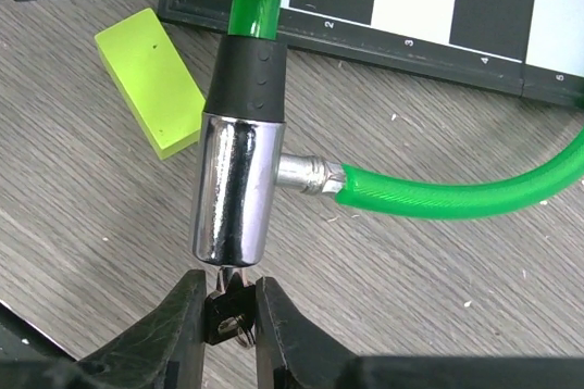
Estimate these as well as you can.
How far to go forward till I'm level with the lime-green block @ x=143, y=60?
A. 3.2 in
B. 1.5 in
A
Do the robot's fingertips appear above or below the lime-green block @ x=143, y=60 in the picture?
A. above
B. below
B
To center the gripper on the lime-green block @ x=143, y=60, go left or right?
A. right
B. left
B
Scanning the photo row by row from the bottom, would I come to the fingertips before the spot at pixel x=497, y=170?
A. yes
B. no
A
